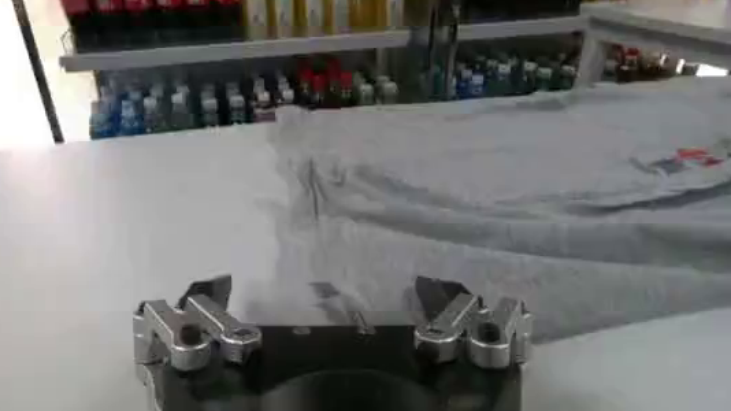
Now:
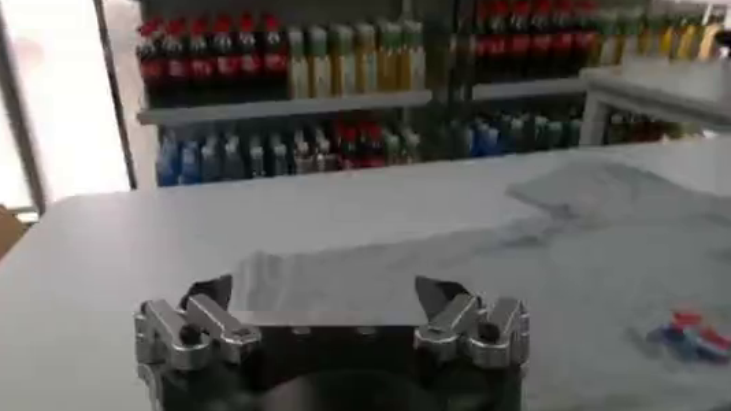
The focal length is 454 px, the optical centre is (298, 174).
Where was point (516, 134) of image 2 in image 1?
[503, 82]
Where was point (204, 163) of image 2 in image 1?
[147, 117]
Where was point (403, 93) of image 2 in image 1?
[378, 33]
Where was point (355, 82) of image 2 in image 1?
[322, 20]
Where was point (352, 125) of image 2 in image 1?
[319, 72]
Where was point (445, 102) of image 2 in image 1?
[426, 43]
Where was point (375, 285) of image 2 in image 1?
[354, 311]
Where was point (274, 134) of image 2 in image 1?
[230, 83]
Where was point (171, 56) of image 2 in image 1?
out of view
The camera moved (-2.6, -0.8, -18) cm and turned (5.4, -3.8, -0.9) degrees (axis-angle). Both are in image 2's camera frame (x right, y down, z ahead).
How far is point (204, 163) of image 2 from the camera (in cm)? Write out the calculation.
Same point in image 1: (147, 117)
Lens distortion: small
Without the rotation = (147, 117) rotated by (-5.4, 3.8, 0.9) degrees = (181, 159)
Shift in x = 181 − 204 = -23 px
Pixels from centre = 181 − 298 = -117 px
Depth = (focal length × move right − pixels from centre × move ahead) / shift = (454 × (-2.6) − (-117) × (-18)) / (-23) = (-1180.4 − 2106) / (-23) = -3286.4 / (-23) = 142.9 cm
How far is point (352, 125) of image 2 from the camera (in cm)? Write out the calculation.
Same point in image 1: (319, 72)
Lens distortion: small
Without the rotation = (319, 72) rotated by (-5.4, 3.8, 0.9) degrees = (350, 116)
Shift in y = 116 − 125 = -9 px, too small to triangulate
Estimated depth ≈ 151.1 cm
